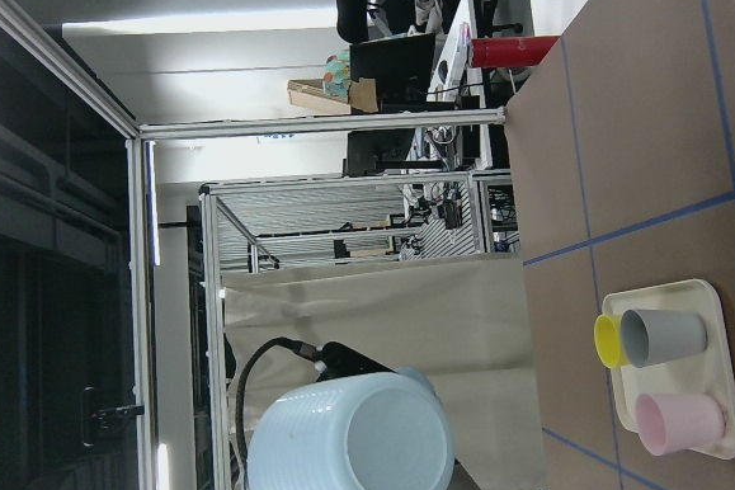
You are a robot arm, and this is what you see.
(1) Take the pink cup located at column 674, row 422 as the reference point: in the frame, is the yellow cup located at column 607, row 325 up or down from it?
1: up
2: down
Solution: 1
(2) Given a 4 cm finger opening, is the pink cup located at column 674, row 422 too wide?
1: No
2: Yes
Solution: 2
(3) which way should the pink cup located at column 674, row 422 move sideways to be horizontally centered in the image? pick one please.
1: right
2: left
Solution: 2
